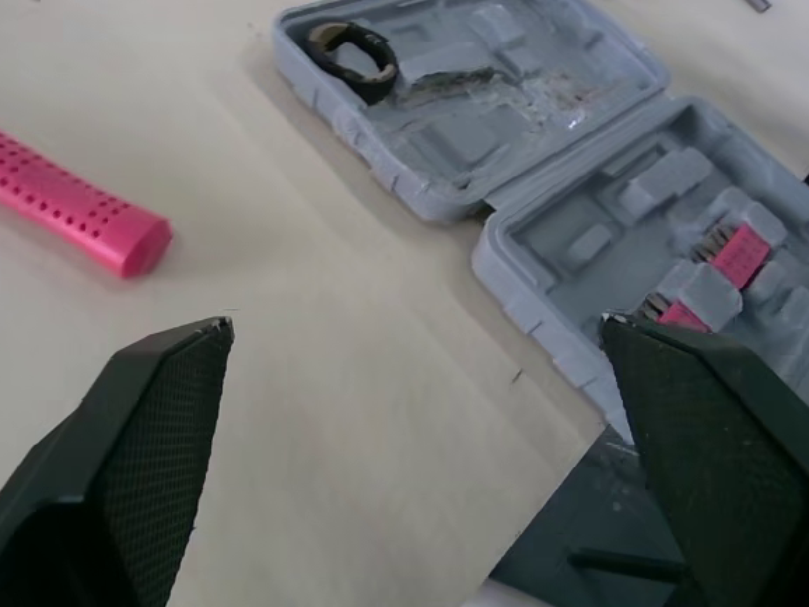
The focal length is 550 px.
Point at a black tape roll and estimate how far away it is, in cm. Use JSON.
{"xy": [322, 42], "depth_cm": 24.0}
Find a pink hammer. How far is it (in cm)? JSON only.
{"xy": [122, 235], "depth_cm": 16.6}
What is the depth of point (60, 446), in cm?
6.0
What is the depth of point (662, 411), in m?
0.08
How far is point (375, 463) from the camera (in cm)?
16.6
